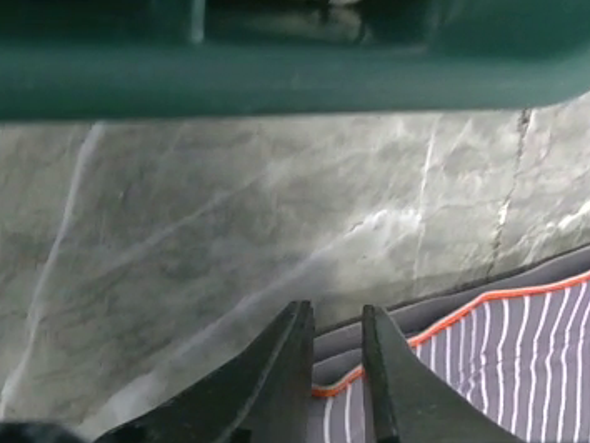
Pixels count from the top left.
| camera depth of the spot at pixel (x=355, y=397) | 18.9cm |
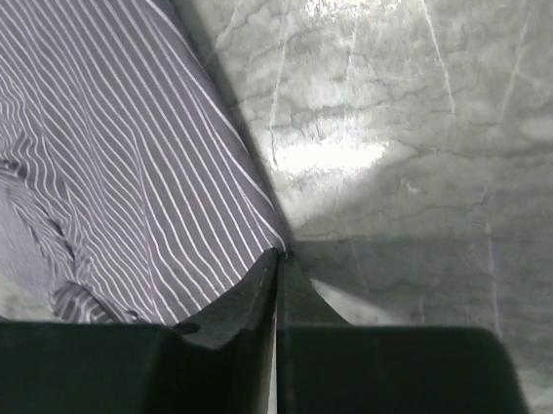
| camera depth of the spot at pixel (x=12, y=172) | 26.8cm |
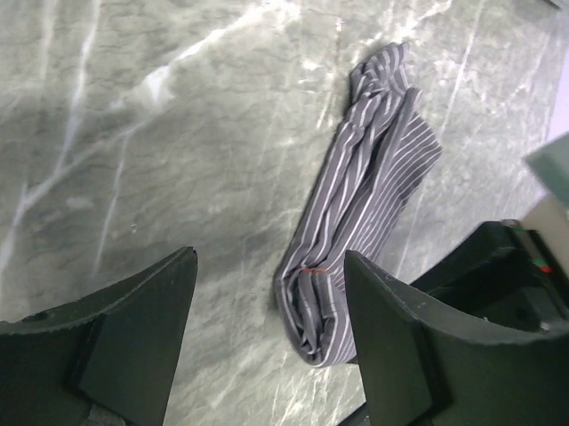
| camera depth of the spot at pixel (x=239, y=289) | 19.4cm |
